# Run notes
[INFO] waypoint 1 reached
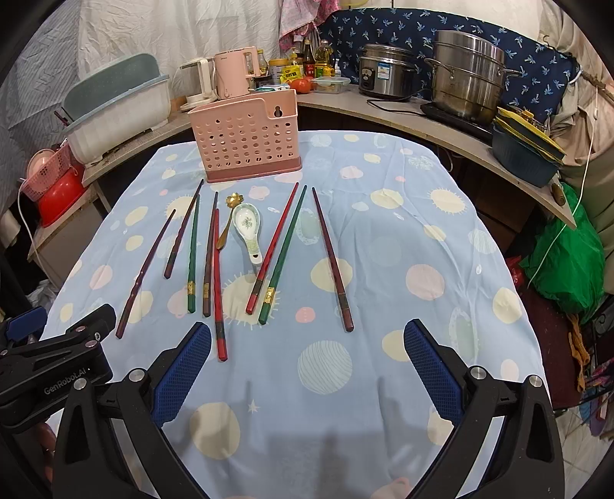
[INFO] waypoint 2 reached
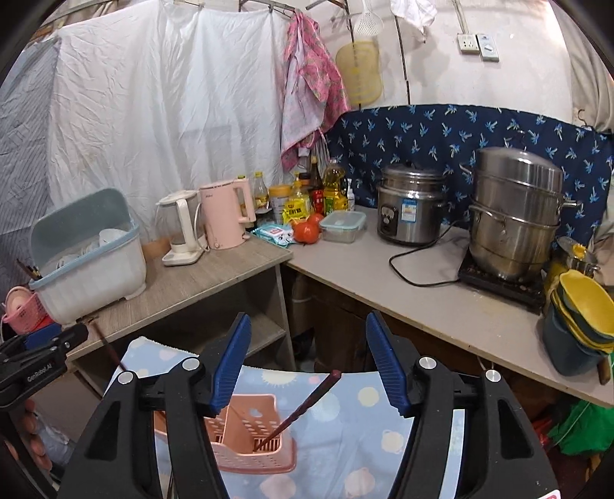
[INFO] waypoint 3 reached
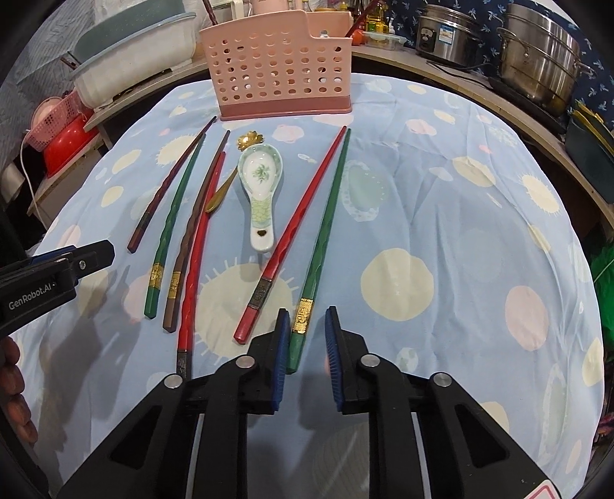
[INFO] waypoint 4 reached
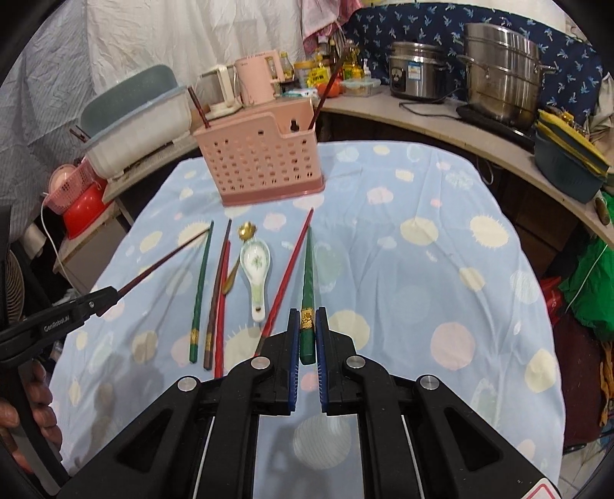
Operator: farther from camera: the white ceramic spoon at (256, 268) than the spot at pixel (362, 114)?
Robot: no
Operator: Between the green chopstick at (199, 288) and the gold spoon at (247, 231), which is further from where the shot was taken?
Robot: the gold spoon
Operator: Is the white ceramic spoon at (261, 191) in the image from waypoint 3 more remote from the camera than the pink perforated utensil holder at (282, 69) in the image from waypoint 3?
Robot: no
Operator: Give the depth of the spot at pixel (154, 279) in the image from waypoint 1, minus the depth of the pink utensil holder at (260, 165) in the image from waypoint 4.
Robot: -3.2 in
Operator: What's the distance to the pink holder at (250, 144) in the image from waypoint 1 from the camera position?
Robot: roughly 14.5 in
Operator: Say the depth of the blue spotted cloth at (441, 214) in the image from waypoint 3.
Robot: roughly 6.3 in
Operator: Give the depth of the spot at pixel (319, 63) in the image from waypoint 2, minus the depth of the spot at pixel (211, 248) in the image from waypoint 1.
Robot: 23.7 in
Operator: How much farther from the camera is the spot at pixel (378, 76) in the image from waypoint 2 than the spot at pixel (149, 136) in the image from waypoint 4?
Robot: 13.5 in
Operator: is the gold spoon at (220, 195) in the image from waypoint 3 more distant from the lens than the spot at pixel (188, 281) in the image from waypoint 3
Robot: yes
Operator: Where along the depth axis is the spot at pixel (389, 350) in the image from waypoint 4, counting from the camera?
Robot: roughly 7.7 in
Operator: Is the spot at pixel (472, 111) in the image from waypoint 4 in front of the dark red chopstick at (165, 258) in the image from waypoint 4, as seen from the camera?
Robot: no
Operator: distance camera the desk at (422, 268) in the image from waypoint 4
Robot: roughly 9.5 in
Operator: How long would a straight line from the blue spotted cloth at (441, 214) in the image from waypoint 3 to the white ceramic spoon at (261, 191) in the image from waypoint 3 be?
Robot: roughly 5.5 in
